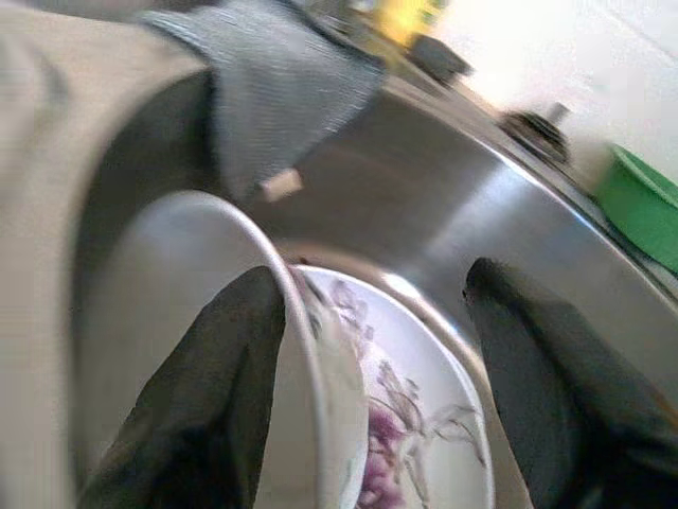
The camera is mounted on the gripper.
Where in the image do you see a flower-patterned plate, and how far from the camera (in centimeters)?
(423, 425), 27.6 cm
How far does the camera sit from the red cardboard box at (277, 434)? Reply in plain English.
I can't spot any red cardboard box.
